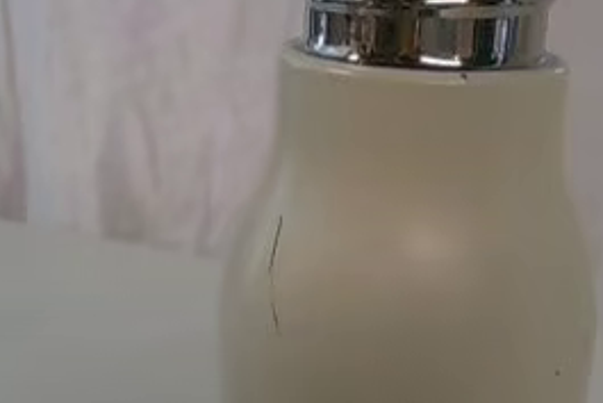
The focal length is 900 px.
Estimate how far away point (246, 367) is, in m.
0.143
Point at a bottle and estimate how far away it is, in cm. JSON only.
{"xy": [408, 319], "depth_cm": 13.0}
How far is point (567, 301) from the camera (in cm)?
14.1
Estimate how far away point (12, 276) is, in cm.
61.5
